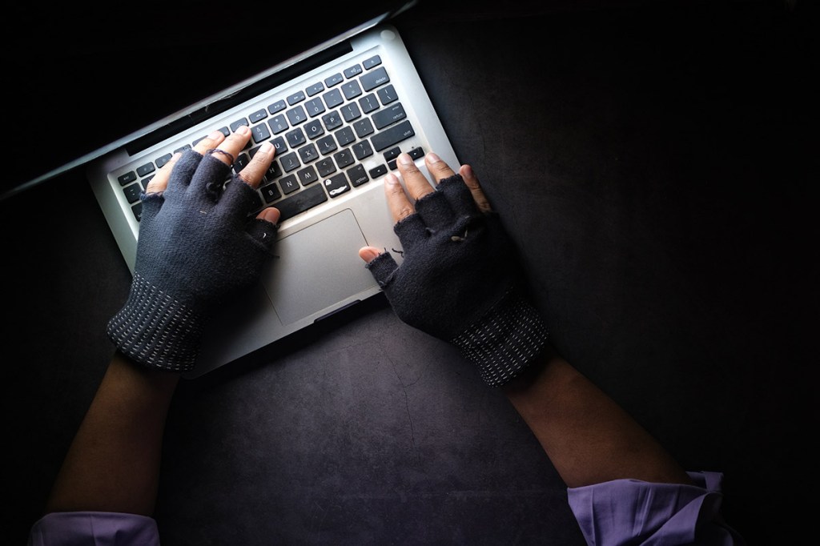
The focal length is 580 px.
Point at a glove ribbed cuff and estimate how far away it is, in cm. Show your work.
Location: (157, 329)
Edge pixels: (125, 305), (195, 359)
Size in pixels = √((195 − 125)² + (359 − 305)²) = 88 px
Real size ≈ 8.2 cm
Depth = focal length × real size / size in pixels = 580 × 8.2 / 88 = 54.0 cm
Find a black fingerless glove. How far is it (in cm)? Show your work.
Location: (189, 262)
Edge pixels: (146, 365), (228, 166)
Size in pixels = √((228 − 146)² + (365 − 166)²) = 215 px
Real size ≈ 19.9 cm
Depth = focal length × real size / size in pixels = 580 × 19.9 / 215 = 53.7 cm
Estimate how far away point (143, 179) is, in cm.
55.3
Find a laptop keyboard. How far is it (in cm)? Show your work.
Location: (314, 141)
Edge pixels: (130, 200), (403, 111)
Size in pixels = √((403 − 130)² + (200 − 111)²) = 287 px
Real size ≈ 27.0 cm
Depth = focal length × real size / size in pixels = 580 × 27.0 / 287 = 54.6 cm
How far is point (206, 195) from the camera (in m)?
0.53
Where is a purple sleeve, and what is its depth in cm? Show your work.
Location: (653, 511)
Edge pixels: (572, 510), (741, 538)
Size in pixels = √((741 − 572)² + (538 − 510)²) = 171 px
Real size ≈ 15.5 cm
Depth = focal length × real size / size in pixels = 580 × 15.5 / 171 = 52.6 cm
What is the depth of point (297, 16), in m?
0.52
